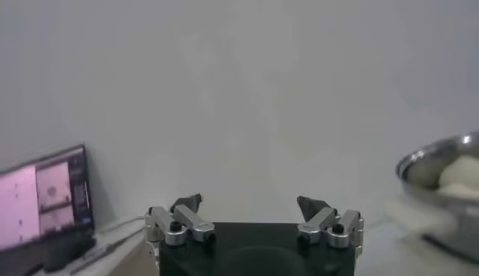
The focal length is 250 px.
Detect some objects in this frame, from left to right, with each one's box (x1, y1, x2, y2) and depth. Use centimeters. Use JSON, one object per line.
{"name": "black computer monitor", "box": [0, 145, 94, 251], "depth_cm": 74.0}
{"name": "metal bowl", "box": [396, 130, 479, 214], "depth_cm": 41.7}
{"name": "white food item", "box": [438, 183, 479, 201], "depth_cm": 31.8}
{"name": "white food item", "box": [439, 155, 479, 190], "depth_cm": 38.2}

